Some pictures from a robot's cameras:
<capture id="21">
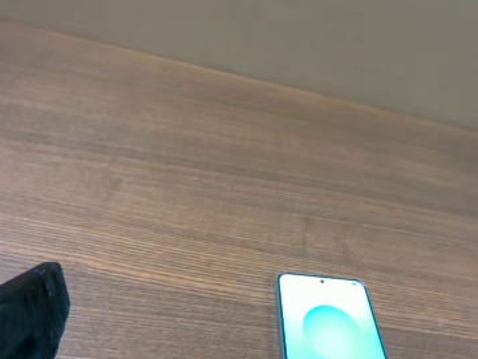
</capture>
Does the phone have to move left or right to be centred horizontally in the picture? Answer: left
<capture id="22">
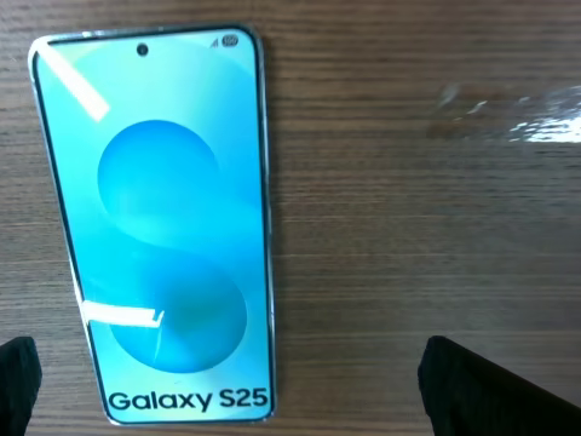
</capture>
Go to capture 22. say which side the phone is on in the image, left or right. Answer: left
